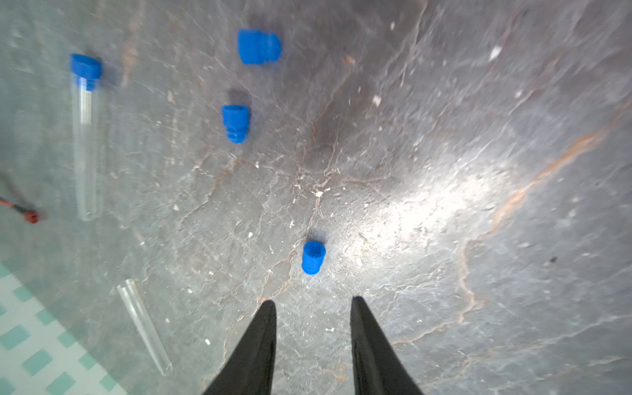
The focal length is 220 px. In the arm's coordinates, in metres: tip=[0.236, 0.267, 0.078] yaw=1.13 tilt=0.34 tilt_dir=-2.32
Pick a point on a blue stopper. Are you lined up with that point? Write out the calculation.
Blue stopper: pixel (313, 257)
Going straight down, the gripper lands at: (344, 234)
Gap right in the image ≈ -0.019 m
Gap up in the image ≈ -0.014 m
Image right, in the arm's axes = (cos(yaw), sin(yaw)) = (cos(1.13), sin(1.13)) = (0.427, 0.904)
Image up, in the arm's axes = (-sin(yaw), cos(yaw)) = (-0.904, 0.427)
Move = gap right × image right + gap up × image up = -0.019 × (0.427, 0.904) + (-0.014) × (-0.904, 0.427) = (0.005, -0.023) m
Target = tip + move = (0.236, 0.267) + (0.005, -0.023) = (0.241, 0.244) m
Length of the move = √(0.005² + (-0.023)²) = 0.024 m
Lined up (within 0.02 m)? 0.024 ≥ 0.02, so no
